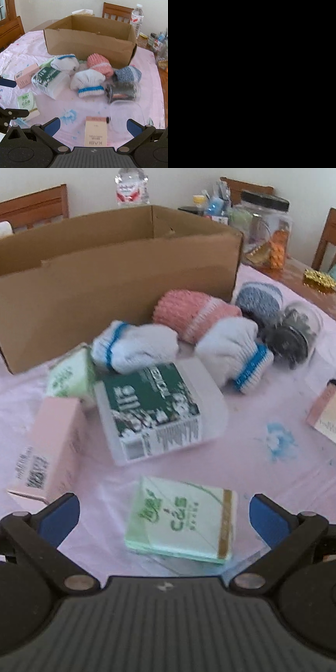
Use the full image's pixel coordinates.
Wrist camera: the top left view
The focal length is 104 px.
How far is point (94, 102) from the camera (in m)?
0.244
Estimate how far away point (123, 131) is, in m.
0.209
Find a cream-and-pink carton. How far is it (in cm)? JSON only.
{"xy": [95, 132], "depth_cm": 18.1}
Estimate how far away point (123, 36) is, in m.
0.405
